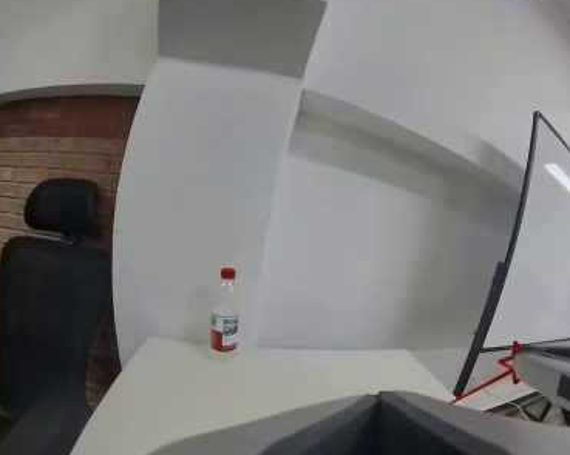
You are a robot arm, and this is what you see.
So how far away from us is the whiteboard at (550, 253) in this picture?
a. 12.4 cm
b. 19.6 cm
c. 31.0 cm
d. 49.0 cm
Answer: d
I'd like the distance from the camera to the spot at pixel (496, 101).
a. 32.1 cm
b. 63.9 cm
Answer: b
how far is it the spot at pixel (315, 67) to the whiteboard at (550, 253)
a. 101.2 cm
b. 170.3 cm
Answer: a
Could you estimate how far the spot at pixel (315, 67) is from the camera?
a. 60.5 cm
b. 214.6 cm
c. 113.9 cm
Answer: a
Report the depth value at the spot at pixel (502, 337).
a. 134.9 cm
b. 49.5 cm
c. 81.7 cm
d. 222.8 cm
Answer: b
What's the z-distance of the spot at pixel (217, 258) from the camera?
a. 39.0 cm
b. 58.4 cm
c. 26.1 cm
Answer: b
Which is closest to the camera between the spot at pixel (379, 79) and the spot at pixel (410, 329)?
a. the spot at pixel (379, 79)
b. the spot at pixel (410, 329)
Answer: a
